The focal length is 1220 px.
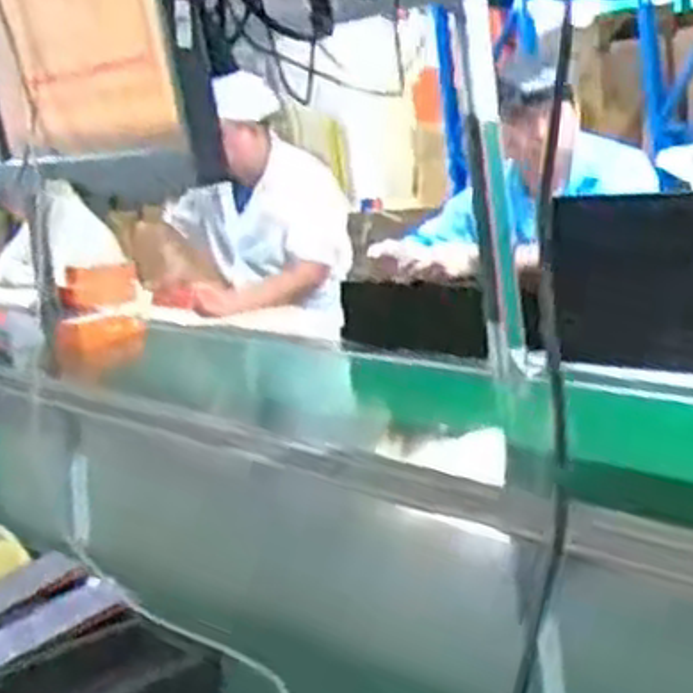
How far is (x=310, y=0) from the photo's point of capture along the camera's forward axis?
35.58 inches

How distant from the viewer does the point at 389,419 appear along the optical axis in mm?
2257

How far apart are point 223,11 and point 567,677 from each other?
1.61 meters

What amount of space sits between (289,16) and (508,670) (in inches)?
67.57

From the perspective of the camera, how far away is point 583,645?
2.11 meters

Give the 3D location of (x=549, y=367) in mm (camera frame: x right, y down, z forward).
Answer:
(339, 35, 2043)

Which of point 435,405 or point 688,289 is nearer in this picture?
point 688,289

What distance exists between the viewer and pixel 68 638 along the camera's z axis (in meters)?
1.12

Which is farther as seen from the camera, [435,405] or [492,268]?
[435,405]

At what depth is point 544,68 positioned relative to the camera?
2.27 metres

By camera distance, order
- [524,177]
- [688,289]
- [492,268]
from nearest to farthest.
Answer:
[688,289] < [492,268] < [524,177]

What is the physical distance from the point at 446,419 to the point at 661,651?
541 millimetres

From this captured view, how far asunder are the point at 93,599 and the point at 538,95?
1414mm

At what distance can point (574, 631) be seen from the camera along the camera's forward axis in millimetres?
2103

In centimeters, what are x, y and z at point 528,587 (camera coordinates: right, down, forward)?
(31.1, 40.9, 212.3)

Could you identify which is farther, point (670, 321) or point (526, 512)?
point (526, 512)

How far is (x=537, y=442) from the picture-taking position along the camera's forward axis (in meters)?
2.04

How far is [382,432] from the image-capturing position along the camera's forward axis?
2267 millimetres

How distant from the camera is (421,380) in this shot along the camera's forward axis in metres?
2.22

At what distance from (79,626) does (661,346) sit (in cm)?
102.1

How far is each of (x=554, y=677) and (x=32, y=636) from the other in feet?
3.90

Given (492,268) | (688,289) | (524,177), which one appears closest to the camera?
(688,289)

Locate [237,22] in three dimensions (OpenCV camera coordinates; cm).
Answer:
(-7.5, -22.4, 83.4)
